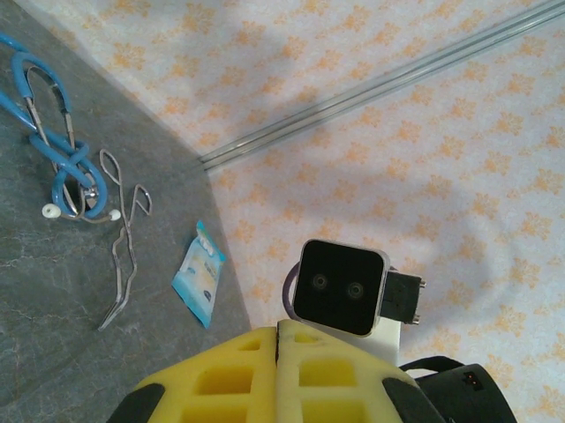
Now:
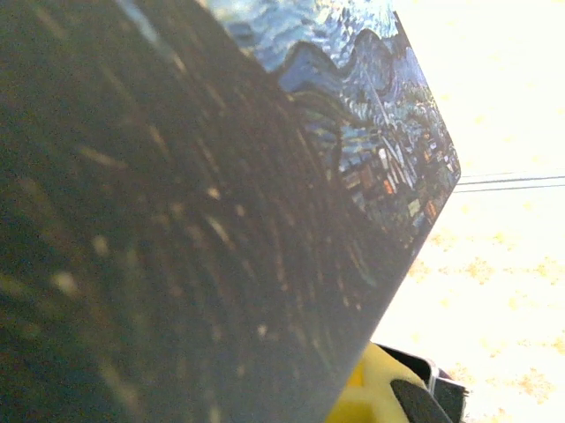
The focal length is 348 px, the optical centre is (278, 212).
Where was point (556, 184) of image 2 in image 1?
[380, 92]
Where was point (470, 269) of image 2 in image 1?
[336, 193]
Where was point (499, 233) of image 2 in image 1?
[350, 152]
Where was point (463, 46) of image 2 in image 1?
out of view
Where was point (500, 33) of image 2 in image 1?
out of view
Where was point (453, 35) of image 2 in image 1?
out of view
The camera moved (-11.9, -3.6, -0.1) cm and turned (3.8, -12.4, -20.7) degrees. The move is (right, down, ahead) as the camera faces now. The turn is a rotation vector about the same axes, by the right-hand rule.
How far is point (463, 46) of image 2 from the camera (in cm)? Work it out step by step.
Same point in image 1: out of view, so can't triangulate
Depth by eye ≈ 49.8 cm
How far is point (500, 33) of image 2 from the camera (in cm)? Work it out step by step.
Same point in image 1: out of view, so can't triangulate
Depth by eye ≈ 47.4 cm
